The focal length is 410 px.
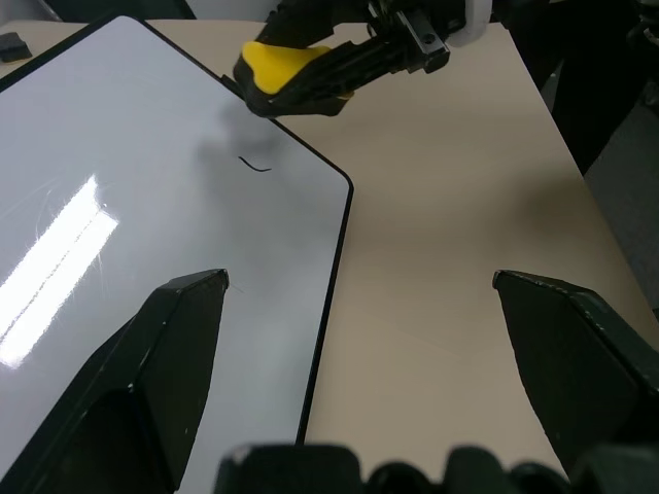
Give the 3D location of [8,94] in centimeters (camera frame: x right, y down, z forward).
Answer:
(-15.3, -7.4, 19.0)

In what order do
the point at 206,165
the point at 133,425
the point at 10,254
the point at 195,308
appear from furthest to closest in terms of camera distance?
the point at 206,165 → the point at 10,254 → the point at 195,308 → the point at 133,425

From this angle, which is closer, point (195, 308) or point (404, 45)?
point (195, 308)

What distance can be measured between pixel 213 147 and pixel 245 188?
3.5 centimetres

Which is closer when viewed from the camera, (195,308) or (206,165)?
(195,308)

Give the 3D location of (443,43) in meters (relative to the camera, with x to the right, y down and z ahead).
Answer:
(0.054, -0.098, 0.192)

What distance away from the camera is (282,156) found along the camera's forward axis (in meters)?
0.293

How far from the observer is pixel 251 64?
0.652ft

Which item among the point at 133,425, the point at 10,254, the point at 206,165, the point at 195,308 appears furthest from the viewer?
the point at 206,165

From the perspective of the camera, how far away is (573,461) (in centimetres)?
7.3

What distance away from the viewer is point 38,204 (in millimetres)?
178

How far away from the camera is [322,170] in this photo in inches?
12.19

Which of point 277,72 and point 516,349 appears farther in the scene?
point 277,72

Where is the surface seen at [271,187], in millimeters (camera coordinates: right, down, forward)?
(-39, -41, 273)

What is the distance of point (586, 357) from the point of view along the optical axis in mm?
69

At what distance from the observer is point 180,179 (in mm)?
234

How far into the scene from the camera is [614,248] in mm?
300

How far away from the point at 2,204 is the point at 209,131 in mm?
128

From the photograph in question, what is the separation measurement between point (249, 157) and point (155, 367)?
0.227 meters

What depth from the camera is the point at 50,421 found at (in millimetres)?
56

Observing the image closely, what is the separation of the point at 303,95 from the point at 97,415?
17.8cm

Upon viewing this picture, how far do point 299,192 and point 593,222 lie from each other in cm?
23.3
